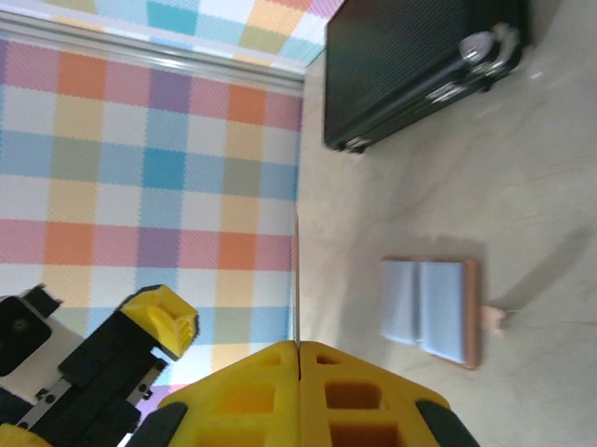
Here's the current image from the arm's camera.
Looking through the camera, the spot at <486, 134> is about 13.6 in away.
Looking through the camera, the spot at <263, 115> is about 34.7 in away.
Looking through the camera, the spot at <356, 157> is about 22.9 in away.
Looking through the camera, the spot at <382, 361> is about 18.8 in away.
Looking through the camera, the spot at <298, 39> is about 27.0 in away.
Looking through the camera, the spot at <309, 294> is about 28.6 in away.
